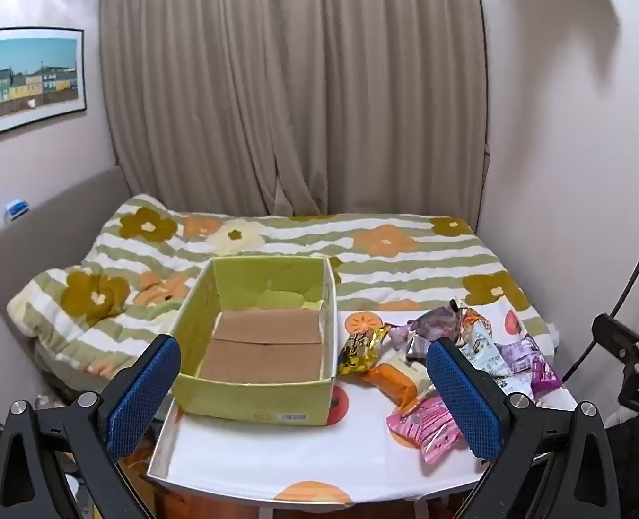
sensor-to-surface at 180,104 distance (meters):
1.308
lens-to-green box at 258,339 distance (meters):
0.558
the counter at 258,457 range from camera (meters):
0.349
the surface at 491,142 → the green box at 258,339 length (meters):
1.496
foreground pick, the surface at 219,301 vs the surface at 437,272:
surface at 219,301
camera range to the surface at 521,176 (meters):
1.068
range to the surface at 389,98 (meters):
1.297
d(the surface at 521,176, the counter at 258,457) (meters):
1.414
